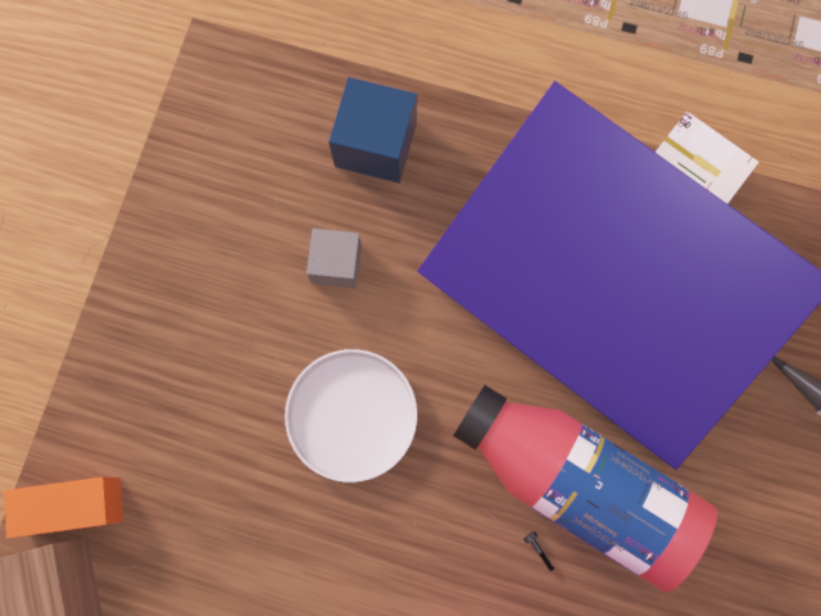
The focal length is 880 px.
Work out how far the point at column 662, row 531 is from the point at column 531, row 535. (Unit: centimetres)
About 6.8 cm
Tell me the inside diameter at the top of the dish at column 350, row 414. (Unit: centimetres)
About 6.5 cm
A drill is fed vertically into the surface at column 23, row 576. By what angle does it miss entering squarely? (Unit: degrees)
About 0°
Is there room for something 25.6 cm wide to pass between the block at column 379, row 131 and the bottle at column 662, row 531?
No
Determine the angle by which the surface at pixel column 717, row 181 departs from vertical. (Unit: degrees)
About 90°
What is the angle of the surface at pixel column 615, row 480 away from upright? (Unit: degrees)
About 75°
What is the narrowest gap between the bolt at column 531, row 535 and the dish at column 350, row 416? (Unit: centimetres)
About 7.3 cm
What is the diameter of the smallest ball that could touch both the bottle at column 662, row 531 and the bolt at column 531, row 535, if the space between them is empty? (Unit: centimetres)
About 1.3 cm
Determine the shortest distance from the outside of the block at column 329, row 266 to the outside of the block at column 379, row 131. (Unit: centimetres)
About 3.9 cm
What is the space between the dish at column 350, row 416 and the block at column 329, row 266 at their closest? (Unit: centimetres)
About 3.4 cm
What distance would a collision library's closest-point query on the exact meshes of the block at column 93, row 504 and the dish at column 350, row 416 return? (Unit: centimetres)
About 9.0 cm
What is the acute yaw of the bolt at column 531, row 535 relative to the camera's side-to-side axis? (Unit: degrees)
About 57°
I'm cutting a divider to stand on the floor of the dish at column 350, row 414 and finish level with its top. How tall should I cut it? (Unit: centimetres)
About 0.8 cm
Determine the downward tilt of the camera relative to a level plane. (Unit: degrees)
About 79°
